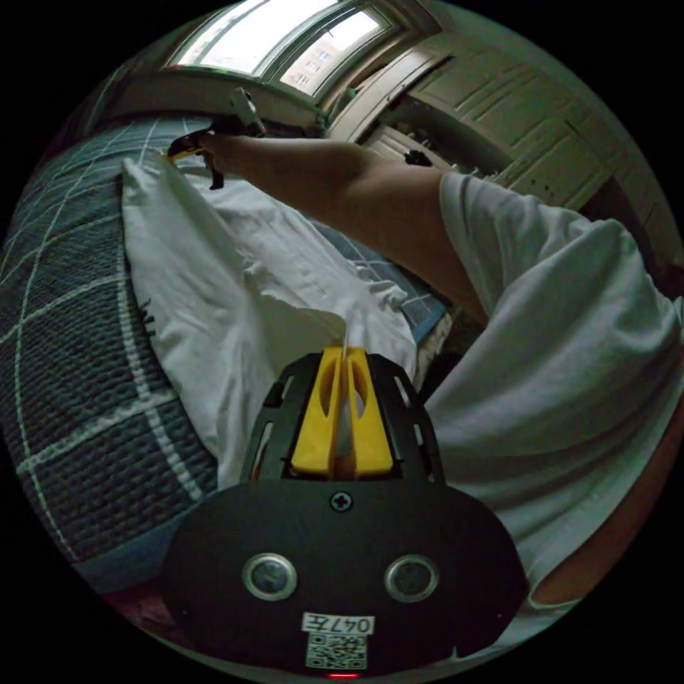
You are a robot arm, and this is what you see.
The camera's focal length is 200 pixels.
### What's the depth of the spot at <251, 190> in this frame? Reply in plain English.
The range from the camera to the spot at <251, 190> is 42.9 centimetres.

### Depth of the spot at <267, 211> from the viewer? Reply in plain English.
By my estimate, the spot at <267, 211> is 42.2 centimetres from the camera.

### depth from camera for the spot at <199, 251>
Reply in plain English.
The distance from the camera to the spot at <199, 251> is 25.9 centimetres.

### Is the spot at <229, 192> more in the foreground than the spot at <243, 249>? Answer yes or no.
No.

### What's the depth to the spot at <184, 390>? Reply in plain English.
Along the camera's viewing axis, the spot at <184, 390> is 17.0 centimetres out.

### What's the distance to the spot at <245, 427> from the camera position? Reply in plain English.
Seen from the camera, the spot at <245, 427> lies at a depth of 19.4 centimetres.

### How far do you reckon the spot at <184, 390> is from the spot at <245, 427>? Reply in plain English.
Straight-line distance, the spot at <184, 390> to the spot at <245, 427>: 7.7 centimetres.

